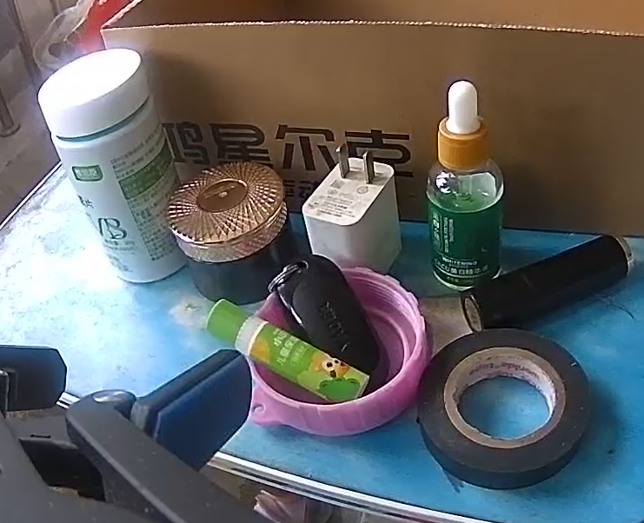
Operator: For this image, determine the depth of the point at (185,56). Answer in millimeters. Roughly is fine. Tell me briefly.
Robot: Maybe 305 mm.
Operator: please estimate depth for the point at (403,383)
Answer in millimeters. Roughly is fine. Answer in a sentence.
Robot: It's about 249 mm away.
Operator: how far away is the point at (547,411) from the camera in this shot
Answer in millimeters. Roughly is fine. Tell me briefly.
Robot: Around 251 mm.
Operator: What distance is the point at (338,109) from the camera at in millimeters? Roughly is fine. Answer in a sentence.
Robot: It's about 302 mm away.
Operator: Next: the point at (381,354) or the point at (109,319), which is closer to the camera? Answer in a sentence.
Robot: The closer one is the point at (381,354).
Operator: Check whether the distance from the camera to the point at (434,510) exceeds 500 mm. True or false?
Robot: False.
